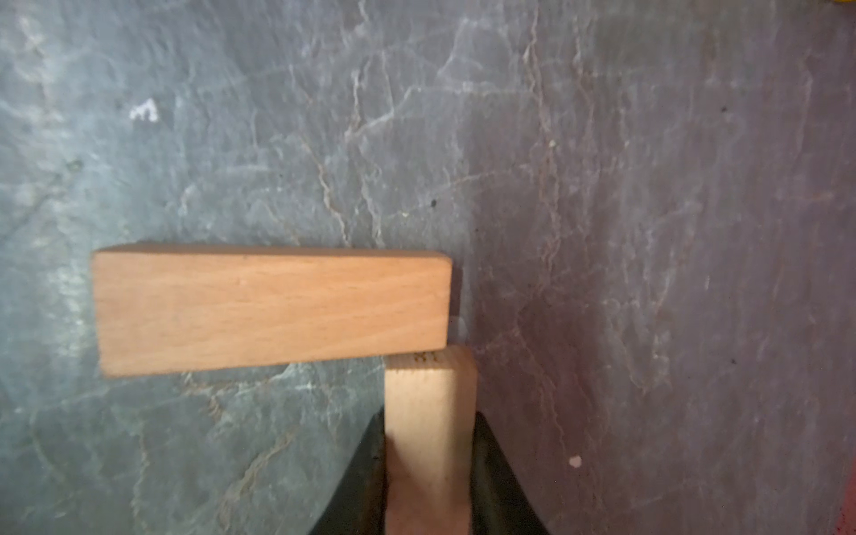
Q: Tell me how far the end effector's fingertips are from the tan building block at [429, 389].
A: 2.2 cm.
